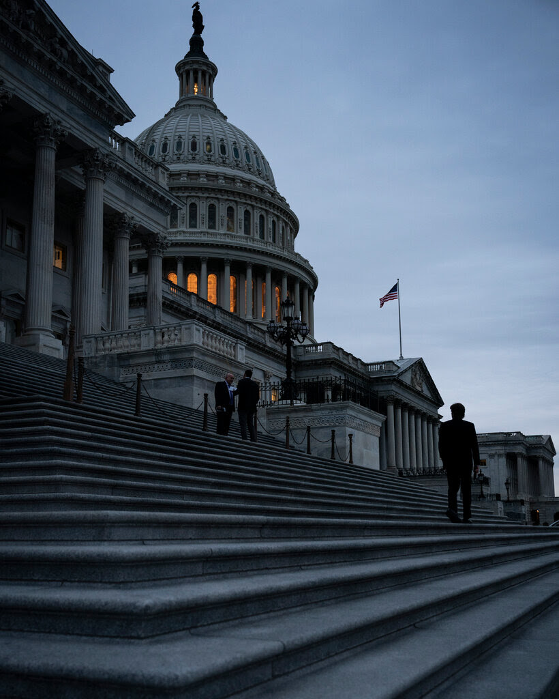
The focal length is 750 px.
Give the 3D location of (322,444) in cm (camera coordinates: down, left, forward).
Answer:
(340, -152, 2691)

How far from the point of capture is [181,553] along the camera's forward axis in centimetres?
498

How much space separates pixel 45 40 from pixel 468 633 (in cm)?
2689

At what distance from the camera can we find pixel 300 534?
7848 millimetres

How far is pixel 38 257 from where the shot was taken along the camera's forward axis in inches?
1038

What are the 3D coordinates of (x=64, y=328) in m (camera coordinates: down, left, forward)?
(-0.93, 9.61, 33.59)

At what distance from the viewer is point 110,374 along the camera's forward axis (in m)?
25.6

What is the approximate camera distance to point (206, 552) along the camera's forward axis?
520 centimetres

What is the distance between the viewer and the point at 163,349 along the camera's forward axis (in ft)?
79.2

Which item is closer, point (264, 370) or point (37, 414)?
point (37, 414)

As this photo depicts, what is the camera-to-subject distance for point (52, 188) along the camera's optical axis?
89.5 feet

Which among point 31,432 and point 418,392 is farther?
point 418,392

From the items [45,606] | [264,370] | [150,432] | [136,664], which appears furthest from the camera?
[264,370]

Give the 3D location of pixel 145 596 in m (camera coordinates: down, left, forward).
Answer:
(1.37, 0.74, 4.18)

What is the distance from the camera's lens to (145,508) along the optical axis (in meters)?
6.68

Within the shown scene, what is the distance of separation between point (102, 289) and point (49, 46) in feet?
41.3

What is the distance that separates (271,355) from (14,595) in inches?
2248

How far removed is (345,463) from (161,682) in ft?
59.7

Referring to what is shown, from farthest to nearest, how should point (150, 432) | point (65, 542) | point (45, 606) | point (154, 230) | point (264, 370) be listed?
1. point (264, 370)
2. point (154, 230)
3. point (150, 432)
4. point (65, 542)
5. point (45, 606)

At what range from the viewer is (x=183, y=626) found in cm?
425

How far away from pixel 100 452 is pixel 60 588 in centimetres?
454

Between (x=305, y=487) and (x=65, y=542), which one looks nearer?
(x=65, y=542)

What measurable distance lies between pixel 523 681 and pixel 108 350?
22694 mm
